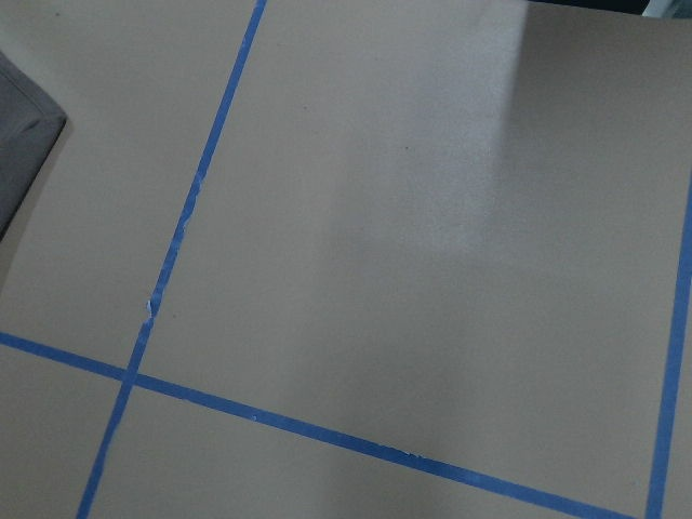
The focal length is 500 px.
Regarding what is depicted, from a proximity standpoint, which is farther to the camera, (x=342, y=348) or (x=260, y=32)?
(x=260, y=32)

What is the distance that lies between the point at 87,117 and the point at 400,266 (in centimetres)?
33.6

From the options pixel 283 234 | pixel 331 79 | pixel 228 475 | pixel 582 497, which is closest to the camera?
pixel 582 497

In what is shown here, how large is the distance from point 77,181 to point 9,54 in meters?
0.177

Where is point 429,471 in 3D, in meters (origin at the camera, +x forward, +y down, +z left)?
(0.365, 0.156, -0.060)

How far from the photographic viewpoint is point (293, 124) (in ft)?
1.471

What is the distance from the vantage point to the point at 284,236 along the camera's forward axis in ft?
1.391

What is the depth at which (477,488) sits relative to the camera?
35.9cm

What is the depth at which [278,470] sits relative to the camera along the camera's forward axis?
37.9 cm

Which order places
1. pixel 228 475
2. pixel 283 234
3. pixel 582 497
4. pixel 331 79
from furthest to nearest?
pixel 331 79 > pixel 283 234 > pixel 228 475 > pixel 582 497

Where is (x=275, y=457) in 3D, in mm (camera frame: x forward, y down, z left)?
(382, 153, 55)

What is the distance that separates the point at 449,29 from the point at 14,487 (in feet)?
1.758

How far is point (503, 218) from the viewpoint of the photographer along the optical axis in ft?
1.320

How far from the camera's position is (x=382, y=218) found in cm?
41.6

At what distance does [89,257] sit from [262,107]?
0.673 feet

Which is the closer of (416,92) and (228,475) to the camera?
(228,475)

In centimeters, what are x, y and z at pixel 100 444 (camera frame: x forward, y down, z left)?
(40.3, 15.1, 20.0)

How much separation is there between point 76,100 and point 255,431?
1.191 feet

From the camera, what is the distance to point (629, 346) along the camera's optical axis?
0.367 meters

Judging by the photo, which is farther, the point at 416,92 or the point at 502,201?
the point at 416,92

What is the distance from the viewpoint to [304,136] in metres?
0.444

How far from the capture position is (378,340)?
393 millimetres

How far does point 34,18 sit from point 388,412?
534mm
